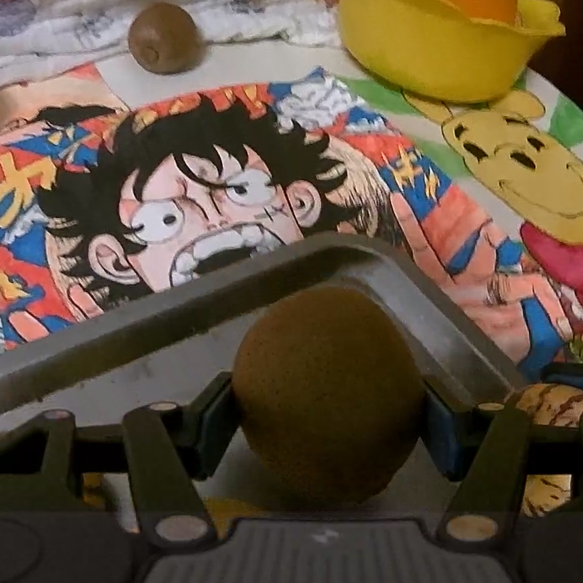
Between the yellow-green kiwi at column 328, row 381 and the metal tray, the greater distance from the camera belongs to the metal tray.
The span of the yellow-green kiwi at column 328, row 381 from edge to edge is 0.055 m.
